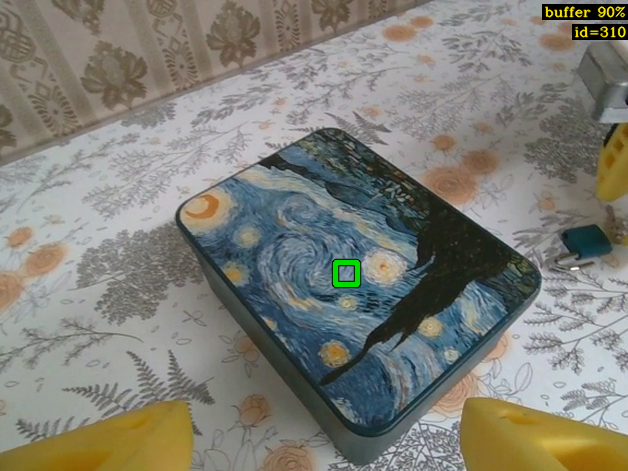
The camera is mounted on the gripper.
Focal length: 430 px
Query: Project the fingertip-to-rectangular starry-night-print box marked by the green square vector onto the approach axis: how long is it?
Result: Around 130mm to go.
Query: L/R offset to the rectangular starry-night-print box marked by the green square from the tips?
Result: 15mm to the right, roughly.
